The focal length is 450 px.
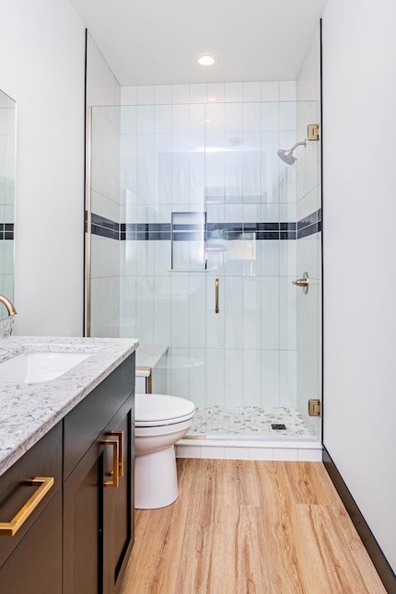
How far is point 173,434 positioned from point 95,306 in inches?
41.9

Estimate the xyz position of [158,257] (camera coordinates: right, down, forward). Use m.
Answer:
(-0.28, -0.28, 3.22)

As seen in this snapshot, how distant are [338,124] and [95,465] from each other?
6.21 feet

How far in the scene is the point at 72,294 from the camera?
2537 mm

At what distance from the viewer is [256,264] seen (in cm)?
321

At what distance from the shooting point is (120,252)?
10.5 feet

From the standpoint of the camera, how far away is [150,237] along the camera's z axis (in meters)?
3.22

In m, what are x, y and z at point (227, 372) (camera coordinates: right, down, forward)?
(0.22, 0.54, 3.23)

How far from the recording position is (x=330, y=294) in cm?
243

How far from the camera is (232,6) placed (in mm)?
2403

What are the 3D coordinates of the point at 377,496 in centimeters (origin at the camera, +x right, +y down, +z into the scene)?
(66, 74, 166)

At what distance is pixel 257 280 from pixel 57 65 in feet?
5.92

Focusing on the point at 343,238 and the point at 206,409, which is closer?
the point at 343,238

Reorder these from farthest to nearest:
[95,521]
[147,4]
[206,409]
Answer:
[206,409] → [147,4] → [95,521]

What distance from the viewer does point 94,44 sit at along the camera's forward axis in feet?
9.10

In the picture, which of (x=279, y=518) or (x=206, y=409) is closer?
(x=279, y=518)

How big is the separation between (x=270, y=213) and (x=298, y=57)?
104 cm

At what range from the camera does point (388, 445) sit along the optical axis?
1555mm

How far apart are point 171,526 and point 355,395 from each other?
38.4 inches

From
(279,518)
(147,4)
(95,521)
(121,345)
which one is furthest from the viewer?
(147,4)

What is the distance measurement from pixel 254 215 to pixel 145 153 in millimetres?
894

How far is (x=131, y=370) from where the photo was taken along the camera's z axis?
162 cm

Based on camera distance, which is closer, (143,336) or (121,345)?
(121,345)
